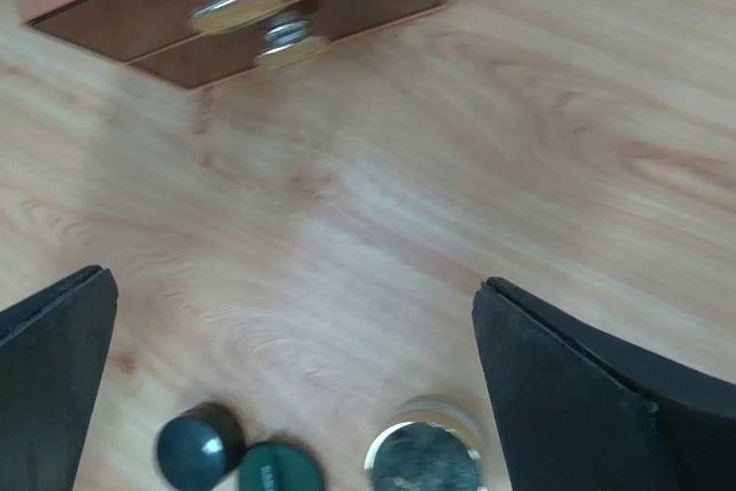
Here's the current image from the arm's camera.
- To push the black cap at (201, 444) away from the gold-rimmed round jar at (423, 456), should I put my hand on the right or left side of the black cap at (201, 444), as seen from the camera?
- right
- Which half of the photo, left or right, would you crop off to get rid of the black cap at (201, 444)?
- left
